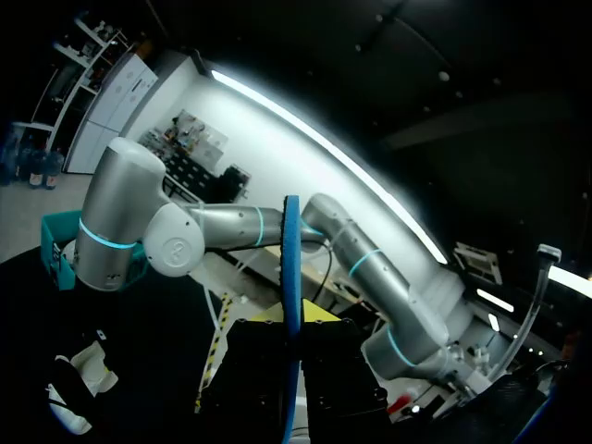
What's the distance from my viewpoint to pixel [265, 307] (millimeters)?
2598
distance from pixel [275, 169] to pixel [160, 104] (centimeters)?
250.8
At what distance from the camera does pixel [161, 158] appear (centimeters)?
249.1
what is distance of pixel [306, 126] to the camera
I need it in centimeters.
262.7
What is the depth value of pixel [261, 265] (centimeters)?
329.4
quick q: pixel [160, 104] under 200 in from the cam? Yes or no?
yes
